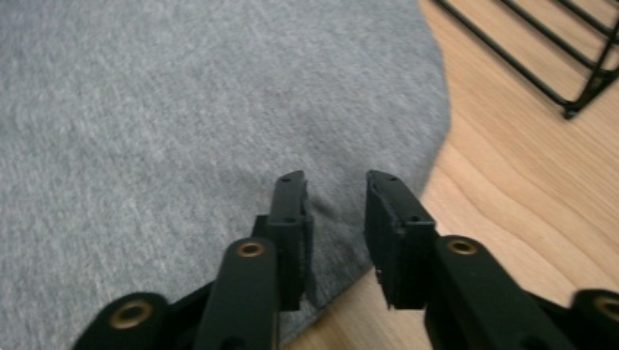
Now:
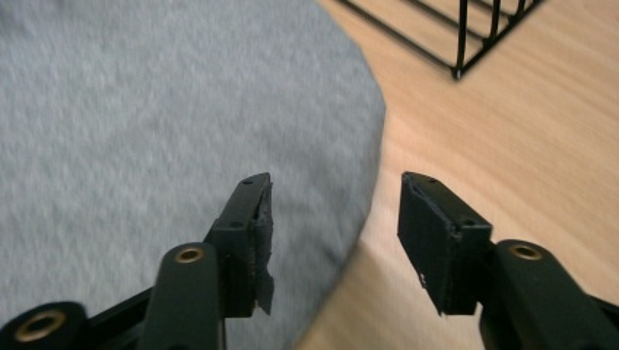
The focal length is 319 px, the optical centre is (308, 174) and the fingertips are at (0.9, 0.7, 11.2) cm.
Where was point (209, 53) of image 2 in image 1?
[277, 11]
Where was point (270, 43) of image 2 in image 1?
[345, 18]
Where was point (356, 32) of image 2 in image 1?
[448, 37]
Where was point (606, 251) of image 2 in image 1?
out of view
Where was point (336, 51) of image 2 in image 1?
[414, 48]
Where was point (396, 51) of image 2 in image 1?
[499, 72]
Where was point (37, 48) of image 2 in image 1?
out of view
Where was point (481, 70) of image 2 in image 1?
[596, 112]
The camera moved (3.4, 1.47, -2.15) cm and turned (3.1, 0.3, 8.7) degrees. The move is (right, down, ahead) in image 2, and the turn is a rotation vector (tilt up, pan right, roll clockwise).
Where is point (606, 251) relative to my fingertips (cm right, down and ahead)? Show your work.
Match in image 1: out of view, so can't triangulate
Depth by eye: about 12.7 cm
Right of the camera = (x - centre x) * depth / focal length = (606 - 308) * 12.7 / 319 = 11.9 cm
Down from the camera = (y - centre y) * depth / focal length = (251 - 174) * 12.7 / 319 = 3.1 cm
From the fingertips = (right, down, depth) - fingertips = (11.9, 3.1, 12.7) - (0.9, 0.7, 11.2) = (11.0, 2.4, 1.5) cm
Is that point where the fingertips would close? no
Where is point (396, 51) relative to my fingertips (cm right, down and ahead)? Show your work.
Match in image 1: (499, 72)
Lens distortion: small
With the camera's turn undone = (499, 72) rotated by (-3.1, -0.3, -8.7) degrees = (477, 64)
Parallax in x = 477 - 396 = 81 px
Pixels from centre = 477 - 308 = 169 px
Depth = (focal length * move right - pixels from centre * move ahead) / parallax = (319 * 3.4 - 169 * (-2.15)) / 81 = (1084.6 - (-363.35)) / 81 = 1447.95 / 81 = 17.9 cm
Right of the camera = (x - centre x) * depth / focal length = (396 - 308) * 17.9 / 319 = 4.9 cm
Down from the camera = (y - centre y) * depth / focal length = (51 - 174) * 17.9 / 319 = -6.9 cm
From the fingertips = (right, down, depth) - fingertips = (4.9, -6.9, 17.9) - (0.9, 0.7, 11.2) = (4.0, -7.6, 6.7) cm
Is that point where the fingertips would close? no
